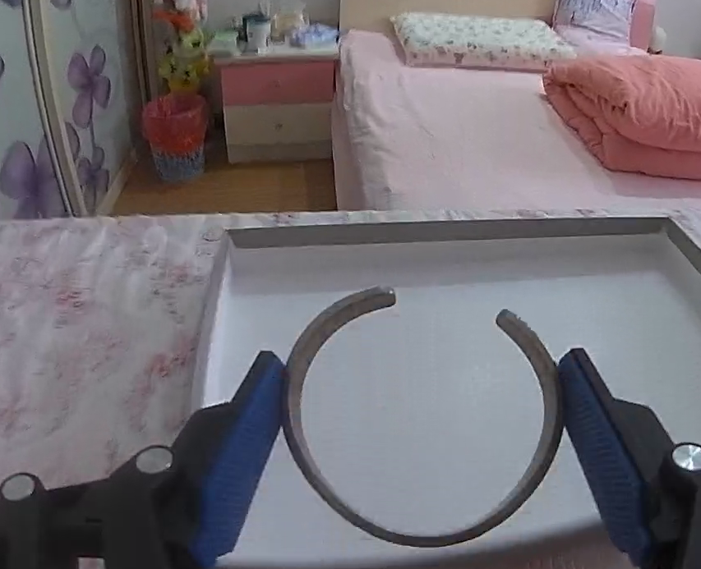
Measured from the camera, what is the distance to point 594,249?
332 millimetres

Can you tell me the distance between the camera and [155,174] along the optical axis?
1.917 m

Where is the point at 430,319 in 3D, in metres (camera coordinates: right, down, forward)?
(0.047, 0.021, 0.297)

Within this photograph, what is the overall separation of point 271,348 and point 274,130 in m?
1.739

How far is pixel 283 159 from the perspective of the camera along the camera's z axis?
6.460 feet

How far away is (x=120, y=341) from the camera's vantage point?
0.282 metres

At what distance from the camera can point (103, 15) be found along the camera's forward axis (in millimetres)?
1490

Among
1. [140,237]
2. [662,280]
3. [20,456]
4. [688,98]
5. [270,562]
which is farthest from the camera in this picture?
[688,98]

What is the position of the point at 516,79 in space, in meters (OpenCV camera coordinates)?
(0.554, -0.697, 1.548)

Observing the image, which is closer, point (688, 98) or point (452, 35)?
point (688, 98)

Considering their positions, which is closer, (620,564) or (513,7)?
(620,564)

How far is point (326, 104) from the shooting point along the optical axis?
1.828 m

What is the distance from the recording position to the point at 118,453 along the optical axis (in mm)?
226

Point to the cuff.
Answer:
[426,532]

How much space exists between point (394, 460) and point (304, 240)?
0.152 m

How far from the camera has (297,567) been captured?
0.515 ft

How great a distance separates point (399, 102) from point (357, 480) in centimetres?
129.6

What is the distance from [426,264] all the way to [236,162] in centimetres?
179.3
